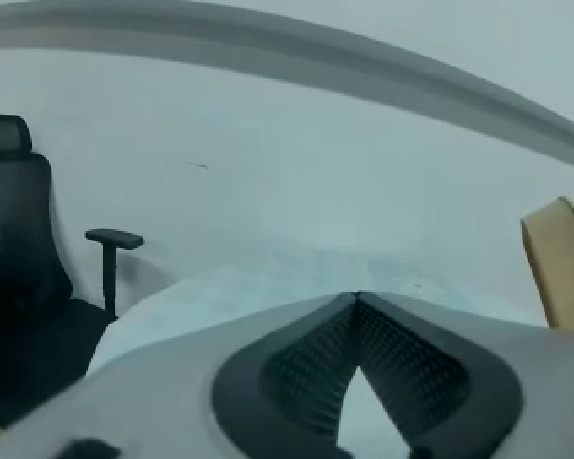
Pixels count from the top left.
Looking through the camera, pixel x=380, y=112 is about 82 cm away.
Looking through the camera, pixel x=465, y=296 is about 68 cm away.
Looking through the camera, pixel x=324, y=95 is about 81 cm away.
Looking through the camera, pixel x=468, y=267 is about 98 cm away.
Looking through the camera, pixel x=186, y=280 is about 62 cm away.
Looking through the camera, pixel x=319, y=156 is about 86 cm away.
